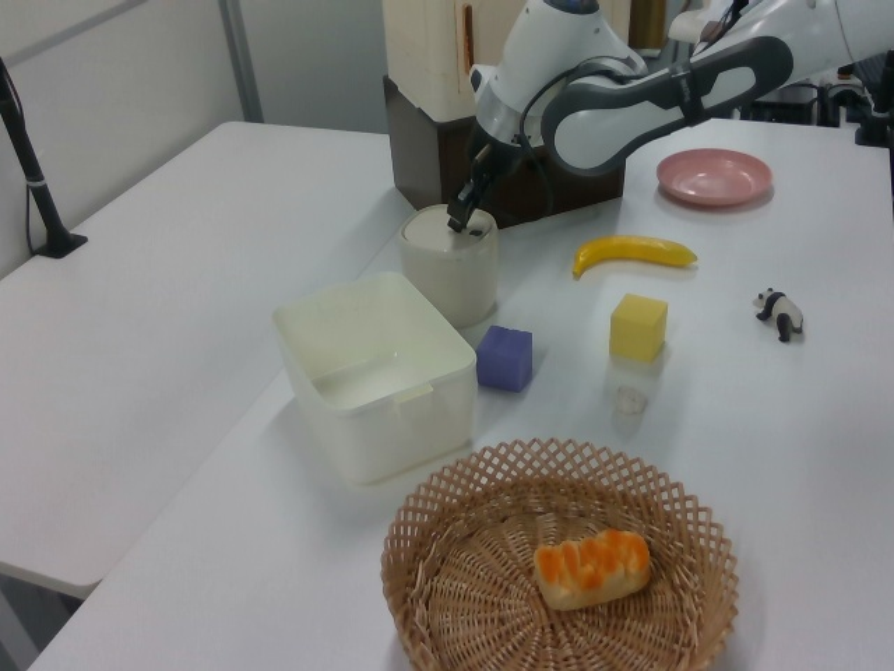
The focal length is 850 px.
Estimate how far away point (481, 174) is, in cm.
108.3
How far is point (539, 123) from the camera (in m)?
1.022
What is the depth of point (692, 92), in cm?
85.4
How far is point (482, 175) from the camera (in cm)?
108.4
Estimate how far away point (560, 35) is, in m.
0.929
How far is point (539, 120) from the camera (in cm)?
101.7
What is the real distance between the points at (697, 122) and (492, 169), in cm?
28.4
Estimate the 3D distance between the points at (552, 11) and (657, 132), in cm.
17.6
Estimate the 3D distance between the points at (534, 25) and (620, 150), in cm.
17.1
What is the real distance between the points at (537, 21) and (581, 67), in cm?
7.3
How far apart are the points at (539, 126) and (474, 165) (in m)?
0.101
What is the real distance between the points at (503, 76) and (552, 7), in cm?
10.1
